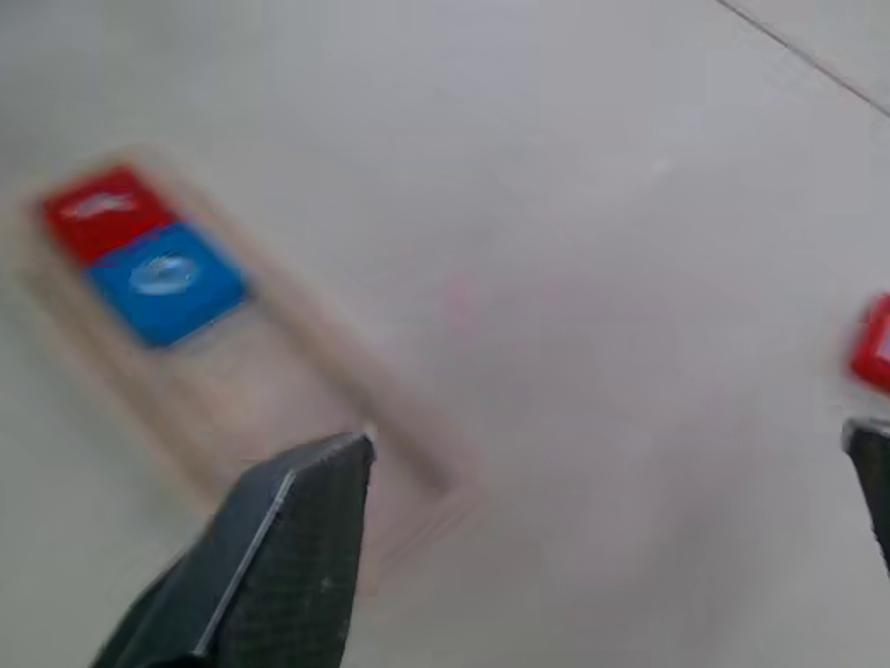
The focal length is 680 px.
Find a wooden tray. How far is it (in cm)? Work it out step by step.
Location: (274, 378)
Endpoints: (154, 448), (303, 291)
Size in the image = √((303 - 154)² + (448 - 291)²) = 216 px
Real size ≈ 6.0 cm
Distance from the camera = focal length × real size / size in the image = 680 × 6.0 / 216 = 18.9 cm
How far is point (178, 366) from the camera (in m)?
0.18
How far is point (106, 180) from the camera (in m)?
0.21
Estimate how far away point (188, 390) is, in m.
0.18
